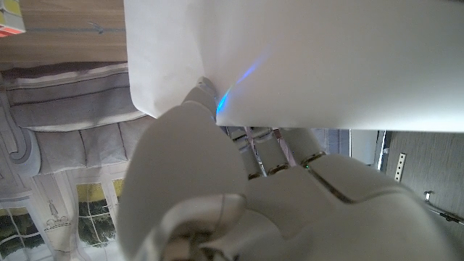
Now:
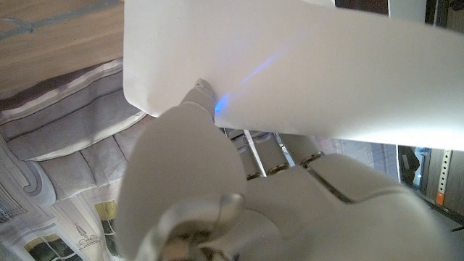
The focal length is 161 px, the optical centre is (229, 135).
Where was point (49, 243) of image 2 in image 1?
[14, 217]
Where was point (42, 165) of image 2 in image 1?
[37, 136]
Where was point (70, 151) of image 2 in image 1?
[70, 128]
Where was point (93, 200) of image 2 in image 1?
[77, 180]
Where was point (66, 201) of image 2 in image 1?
[48, 176]
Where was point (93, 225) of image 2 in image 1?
[68, 205]
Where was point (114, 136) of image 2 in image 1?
[118, 124]
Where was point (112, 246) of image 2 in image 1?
[83, 231]
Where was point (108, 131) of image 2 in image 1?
[114, 118]
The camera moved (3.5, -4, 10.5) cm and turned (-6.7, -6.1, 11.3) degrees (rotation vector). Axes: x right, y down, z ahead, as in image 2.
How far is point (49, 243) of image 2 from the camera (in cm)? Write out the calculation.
In image 1: (14, 217)
Lens distortion: small, but non-square pixels can throw off triangulation
Depth by eye: about 71.9 cm
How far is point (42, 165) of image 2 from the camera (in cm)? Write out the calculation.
In image 1: (37, 136)
Lens distortion: small
Corrected for the turn = (37, 136) rotated by (6.7, 6.1, -11.3) degrees = (77, 150)
Parallax in x = 77 - 42 = 35 px
Pixels from centre = 77 - 229 = -152 px
Depth = (focal length * move right - pixels from centre * move ahead) / parallax = (161 * 3.5 - (-152) * 10.5) / 35 = (563.5 - (-1596)) / 35 = 2159.5 / 35 = 61.7 cm
